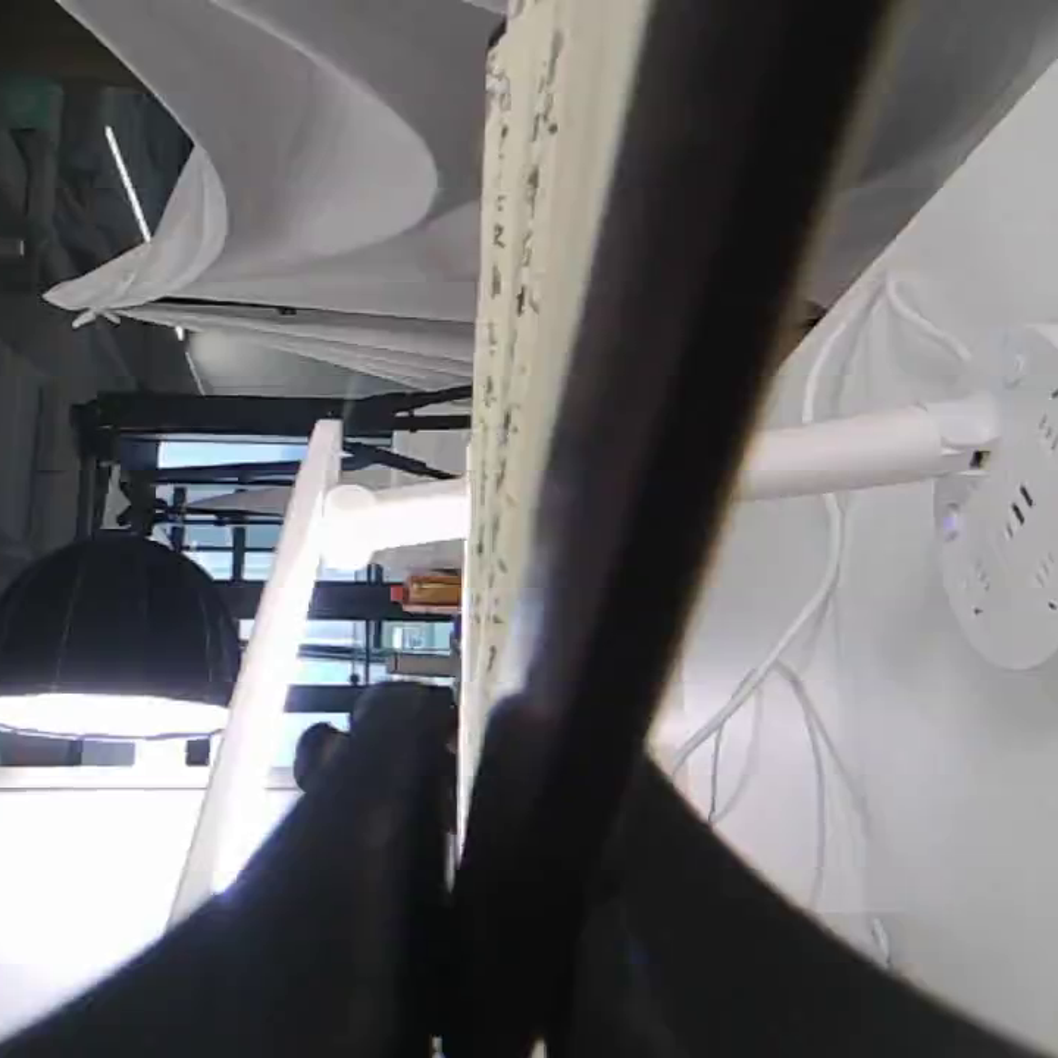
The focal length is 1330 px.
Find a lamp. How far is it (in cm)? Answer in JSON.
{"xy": [103, 656], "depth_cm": 363.1}
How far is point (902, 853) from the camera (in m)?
0.743
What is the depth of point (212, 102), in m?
2.112
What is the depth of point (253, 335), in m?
3.036
